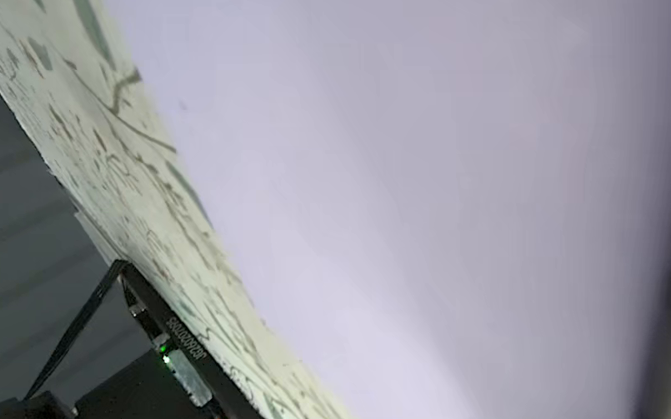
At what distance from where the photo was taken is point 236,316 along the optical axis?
198 mm

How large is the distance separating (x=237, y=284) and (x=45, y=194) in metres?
0.52

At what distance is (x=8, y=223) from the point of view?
626 mm

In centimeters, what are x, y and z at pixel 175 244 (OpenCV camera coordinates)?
(-5.2, 1.1, 21.7)

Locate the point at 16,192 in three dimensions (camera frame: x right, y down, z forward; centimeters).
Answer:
(-28.1, -1.5, 61.9)

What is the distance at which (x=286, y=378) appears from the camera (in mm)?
190

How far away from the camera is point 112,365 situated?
733 millimetres

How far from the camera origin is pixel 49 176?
627mm

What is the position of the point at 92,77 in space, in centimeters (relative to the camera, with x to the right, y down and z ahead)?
(-6.2, -3.4, 17.6)

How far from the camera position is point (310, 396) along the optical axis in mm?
173

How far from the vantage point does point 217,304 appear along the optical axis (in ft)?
0.70

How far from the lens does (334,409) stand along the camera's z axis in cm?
15.9

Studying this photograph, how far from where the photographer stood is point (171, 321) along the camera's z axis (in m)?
0.39
